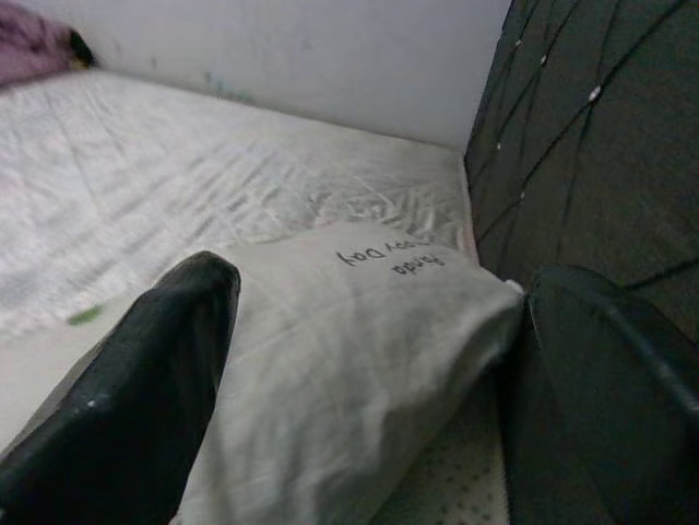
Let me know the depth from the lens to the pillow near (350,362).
0.376 meters
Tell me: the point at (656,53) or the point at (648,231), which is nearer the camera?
the point at (648,231)
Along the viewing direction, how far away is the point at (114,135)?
1.052 meters
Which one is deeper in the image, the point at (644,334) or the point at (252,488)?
the point at (252,488)
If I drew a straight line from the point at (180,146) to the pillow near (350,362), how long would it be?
0.866 meters
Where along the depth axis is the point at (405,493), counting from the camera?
0.447 meters
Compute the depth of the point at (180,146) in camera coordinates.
1.060 meters
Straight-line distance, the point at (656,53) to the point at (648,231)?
0.169 meters
